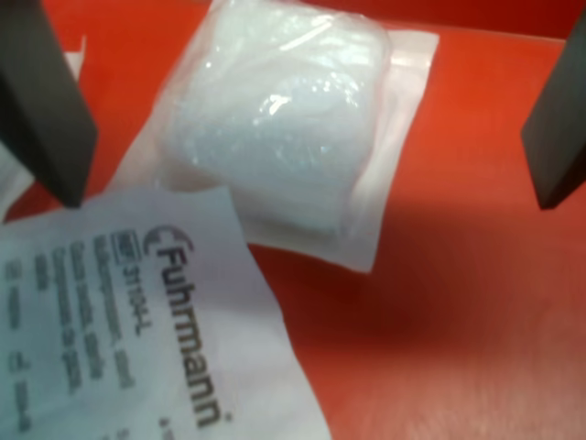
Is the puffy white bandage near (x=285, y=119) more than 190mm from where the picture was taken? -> no
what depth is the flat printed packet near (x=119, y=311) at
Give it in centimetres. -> about 10.5cm
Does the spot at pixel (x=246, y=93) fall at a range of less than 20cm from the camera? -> yes
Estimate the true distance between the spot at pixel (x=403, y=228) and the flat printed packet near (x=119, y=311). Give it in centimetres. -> about 7.5cm
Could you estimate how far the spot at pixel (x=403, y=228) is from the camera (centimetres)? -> about 14.6cm
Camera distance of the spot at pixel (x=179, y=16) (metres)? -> about 0.184m
